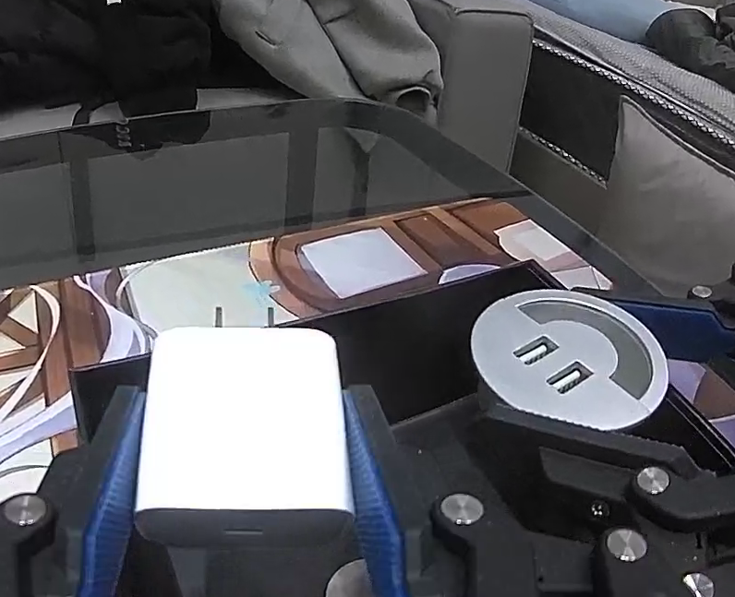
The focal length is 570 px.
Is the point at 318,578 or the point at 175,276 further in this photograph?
the point at 175,276

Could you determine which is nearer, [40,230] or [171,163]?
[40,230]

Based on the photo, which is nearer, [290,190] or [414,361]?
[414,361]

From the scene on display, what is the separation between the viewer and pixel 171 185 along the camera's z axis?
39.7 cm

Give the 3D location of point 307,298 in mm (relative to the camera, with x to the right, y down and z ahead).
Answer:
(-32, 0, 304)

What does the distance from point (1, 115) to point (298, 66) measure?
0.45m

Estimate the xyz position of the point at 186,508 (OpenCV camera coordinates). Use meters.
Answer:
(-0.030, 0.037, 0.090)

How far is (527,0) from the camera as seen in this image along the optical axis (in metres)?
1.15

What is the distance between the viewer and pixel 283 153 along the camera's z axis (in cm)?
46.2

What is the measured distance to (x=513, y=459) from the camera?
125 millimetres

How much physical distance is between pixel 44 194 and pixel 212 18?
49.1cm

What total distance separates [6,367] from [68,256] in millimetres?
102

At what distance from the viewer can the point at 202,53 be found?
711 mm

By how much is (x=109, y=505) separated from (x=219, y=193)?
33.9 centimetres

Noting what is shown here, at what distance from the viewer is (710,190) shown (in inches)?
25.70

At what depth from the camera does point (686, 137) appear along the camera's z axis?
2.550 feet

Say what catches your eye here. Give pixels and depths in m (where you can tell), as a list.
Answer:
- black tray [444, 369]: 0.233 m
- white charger [244, 434]: 0.102 m
- glass table [249, 176]

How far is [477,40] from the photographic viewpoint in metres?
0.85
